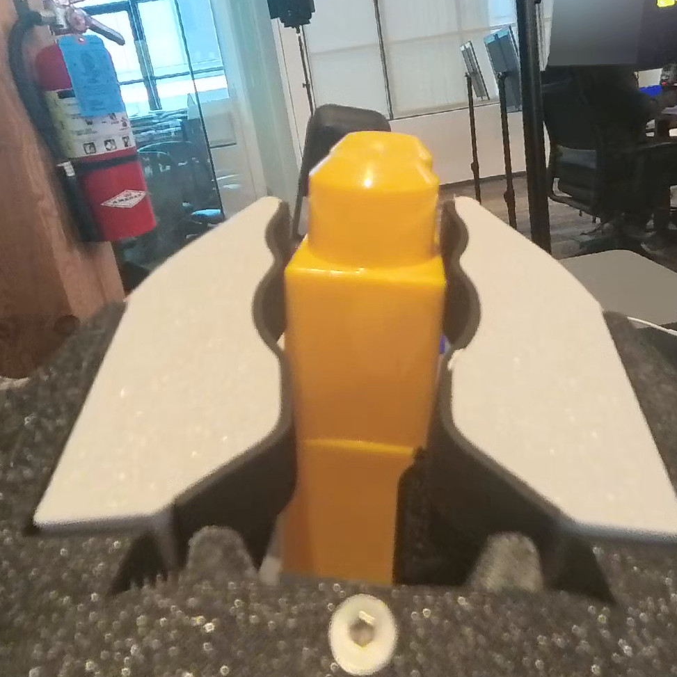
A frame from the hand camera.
[INFO] the surface at [36, 389] observed depth (centimetres): 8
[INFO] est. distance the surface at [266, 85] to the surface at [379, 267] (centimetres): 490
[INFO] depth at the surface at [379, 267] (centimetres): 11
[INFO] more distant: the surface at [266, 85] or the surface at [639, 293]: surface at [266, 85]
